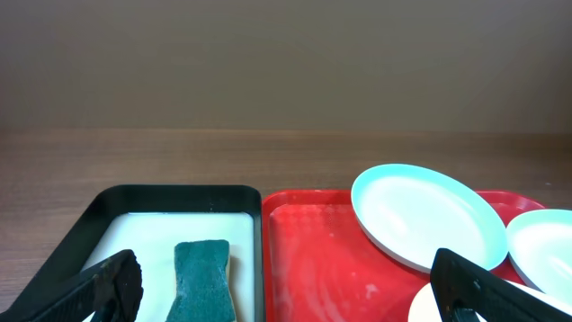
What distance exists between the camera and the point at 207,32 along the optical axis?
1.694 feet

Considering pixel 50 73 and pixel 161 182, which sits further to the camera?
pixel 50 73

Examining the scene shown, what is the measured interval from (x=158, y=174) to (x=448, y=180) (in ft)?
1.405

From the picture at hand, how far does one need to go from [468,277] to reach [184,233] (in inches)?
12.34

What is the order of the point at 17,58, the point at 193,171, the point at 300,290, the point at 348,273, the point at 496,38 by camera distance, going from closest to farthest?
1. the point at 300,290
2. the point at 348,273
3. the point at 193,171
4. the point at 17,58
5. the point at 496,38

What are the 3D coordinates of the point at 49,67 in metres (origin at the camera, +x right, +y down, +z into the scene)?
(-0.422, -0.167, 0.515)

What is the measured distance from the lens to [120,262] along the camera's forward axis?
8.5 centimetres

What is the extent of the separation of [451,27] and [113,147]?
667mm

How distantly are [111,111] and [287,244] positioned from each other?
456 millimetres

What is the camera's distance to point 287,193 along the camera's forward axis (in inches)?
15.66

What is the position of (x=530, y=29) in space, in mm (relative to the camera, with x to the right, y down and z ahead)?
(485, -262, 574)

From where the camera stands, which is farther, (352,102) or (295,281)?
(352,102)

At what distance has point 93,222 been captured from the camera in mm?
315

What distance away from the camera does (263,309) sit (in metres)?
0.231

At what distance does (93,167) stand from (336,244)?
388 millimetres

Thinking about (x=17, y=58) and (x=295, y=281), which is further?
(x=17, y=58)

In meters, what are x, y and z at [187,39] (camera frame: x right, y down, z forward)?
(-0.176, -0.217, 0.518)

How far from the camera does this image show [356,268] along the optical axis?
0.311 m

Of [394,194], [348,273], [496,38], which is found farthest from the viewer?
[496,38]

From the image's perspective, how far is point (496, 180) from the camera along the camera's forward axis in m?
0.498

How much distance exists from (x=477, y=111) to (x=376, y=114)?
238 millimetres

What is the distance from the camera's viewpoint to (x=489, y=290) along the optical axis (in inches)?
2.69

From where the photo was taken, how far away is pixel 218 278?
10.16 inches
